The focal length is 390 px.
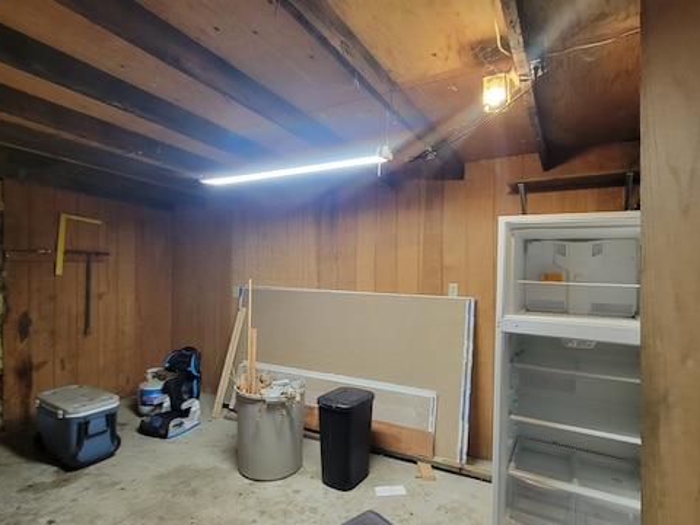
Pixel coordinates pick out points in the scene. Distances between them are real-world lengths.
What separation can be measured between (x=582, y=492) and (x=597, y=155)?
2.07 m

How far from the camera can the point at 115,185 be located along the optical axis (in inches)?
156

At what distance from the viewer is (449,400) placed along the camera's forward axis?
2976mm

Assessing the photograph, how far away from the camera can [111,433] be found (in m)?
3.05

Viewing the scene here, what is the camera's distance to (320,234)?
3791mm

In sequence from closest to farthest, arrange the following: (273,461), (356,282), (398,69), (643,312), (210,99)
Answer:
1. (643,312)
2. (398,69)
3. (210,99)
4. (273,461)
5. (356,282)

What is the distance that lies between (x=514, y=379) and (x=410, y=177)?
1.78 meters

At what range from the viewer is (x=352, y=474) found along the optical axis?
103 inches

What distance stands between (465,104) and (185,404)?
11.2 feet

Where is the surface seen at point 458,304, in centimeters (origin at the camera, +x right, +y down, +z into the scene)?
(85, 32, 305)

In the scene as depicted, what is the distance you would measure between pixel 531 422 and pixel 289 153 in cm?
255

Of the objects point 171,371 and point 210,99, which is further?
point 171,371

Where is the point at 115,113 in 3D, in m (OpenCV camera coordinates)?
(-1.44, -0.92, 2.43)

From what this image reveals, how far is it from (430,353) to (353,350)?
0.69 meters

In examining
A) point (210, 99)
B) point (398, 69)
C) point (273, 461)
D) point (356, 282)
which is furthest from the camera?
point (356, 282)

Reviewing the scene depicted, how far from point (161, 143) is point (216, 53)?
151 cm

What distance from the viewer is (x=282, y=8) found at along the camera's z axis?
1390 millimetres

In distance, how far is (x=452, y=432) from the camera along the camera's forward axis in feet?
9.60

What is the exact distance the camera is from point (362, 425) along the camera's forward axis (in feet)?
8.88

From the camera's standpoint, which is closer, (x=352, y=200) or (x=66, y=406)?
(x=66, y=406)

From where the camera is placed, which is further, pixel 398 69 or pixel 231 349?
pixel 231 349

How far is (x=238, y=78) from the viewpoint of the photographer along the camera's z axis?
1929 millimetres

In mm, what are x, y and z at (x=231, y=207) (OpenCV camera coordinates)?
(-1307, -603, 4344)
